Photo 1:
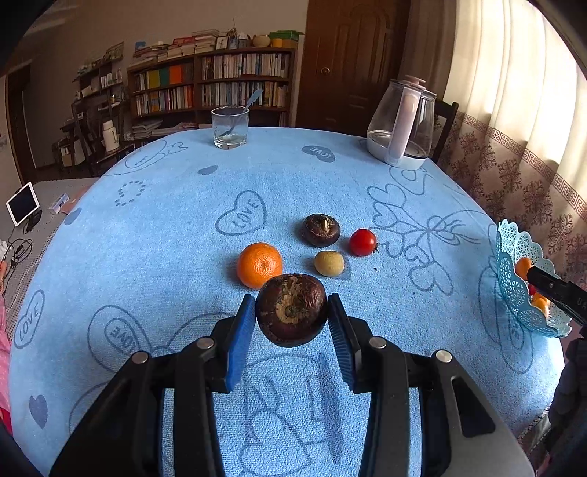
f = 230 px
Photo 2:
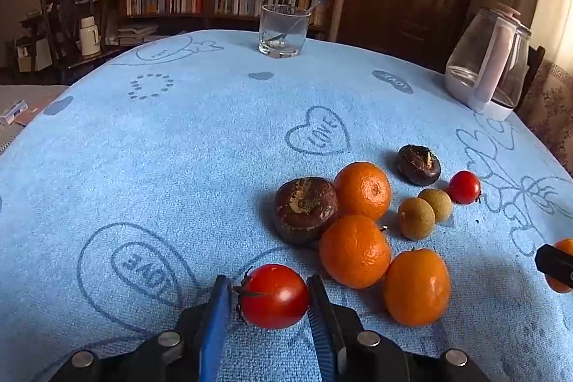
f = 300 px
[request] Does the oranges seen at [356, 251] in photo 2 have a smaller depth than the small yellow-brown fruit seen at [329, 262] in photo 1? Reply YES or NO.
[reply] YES
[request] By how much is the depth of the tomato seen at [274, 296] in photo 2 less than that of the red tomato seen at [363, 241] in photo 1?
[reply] 4.6 inches
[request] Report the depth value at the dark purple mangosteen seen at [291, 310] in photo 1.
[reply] 4.5 inches
